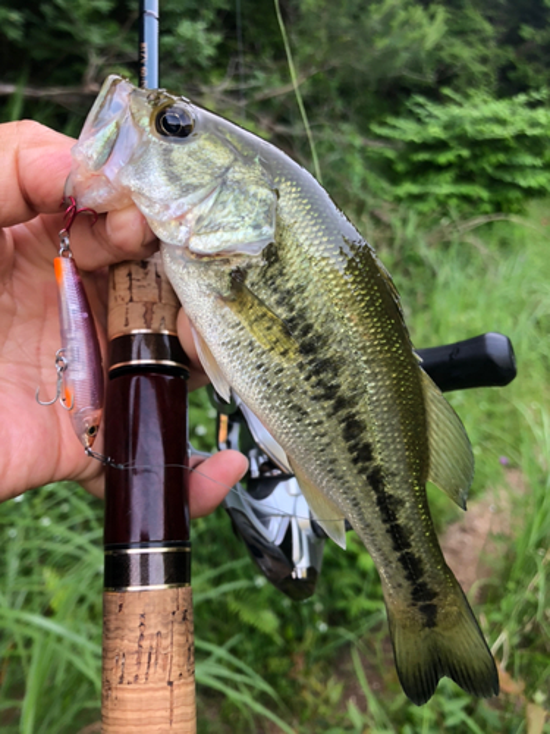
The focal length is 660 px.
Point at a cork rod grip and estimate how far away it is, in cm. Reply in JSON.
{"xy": [145, 510], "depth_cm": 15.8}
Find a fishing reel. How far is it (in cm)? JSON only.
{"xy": [280, 492], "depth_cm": 23.3}
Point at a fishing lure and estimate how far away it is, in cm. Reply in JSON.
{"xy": [78, 344], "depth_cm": 16.5}
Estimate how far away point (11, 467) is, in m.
0.182
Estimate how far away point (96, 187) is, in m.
0.160
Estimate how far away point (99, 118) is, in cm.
15.9
